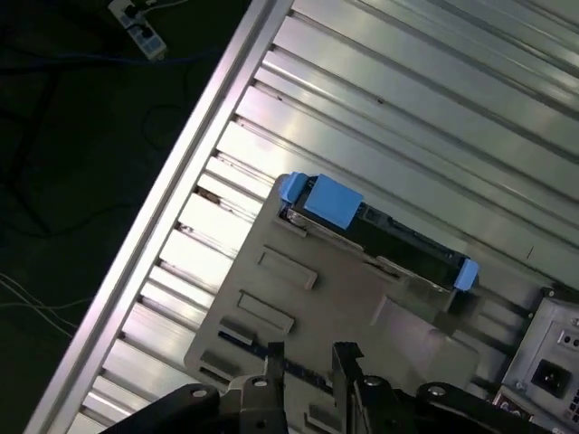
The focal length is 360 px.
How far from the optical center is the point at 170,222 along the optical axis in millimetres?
351

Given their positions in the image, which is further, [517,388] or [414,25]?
[414,25]

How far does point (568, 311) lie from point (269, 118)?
1.089ft

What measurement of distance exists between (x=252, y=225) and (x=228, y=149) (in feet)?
0.260

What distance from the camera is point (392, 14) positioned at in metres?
0.358

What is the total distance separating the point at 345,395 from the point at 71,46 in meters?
1.438

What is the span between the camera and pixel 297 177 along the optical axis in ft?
0.613

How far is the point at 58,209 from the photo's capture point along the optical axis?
116.7cm

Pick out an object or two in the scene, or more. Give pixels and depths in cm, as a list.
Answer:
- disk [398, 239]: 19.5 cm

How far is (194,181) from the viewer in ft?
1.159

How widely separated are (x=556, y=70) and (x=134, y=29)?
121.5 centimetres

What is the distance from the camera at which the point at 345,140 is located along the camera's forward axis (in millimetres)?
354

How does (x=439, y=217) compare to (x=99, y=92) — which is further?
(x=99, y=92)

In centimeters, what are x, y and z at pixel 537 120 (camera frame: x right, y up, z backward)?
(25.0, 10.0, -35.4)

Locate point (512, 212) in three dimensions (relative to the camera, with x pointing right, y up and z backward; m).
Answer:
(0.223, 0.008, -0.352)

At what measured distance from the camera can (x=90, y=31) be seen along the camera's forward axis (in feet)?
3.856

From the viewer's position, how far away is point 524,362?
33.5 cm

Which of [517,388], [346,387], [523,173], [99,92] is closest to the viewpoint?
[346,387]
